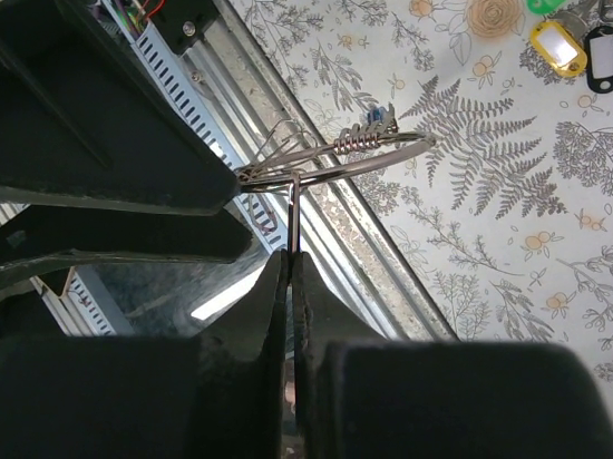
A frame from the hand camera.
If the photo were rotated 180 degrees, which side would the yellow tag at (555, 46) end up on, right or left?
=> left
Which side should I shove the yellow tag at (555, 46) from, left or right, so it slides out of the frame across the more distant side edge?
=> right
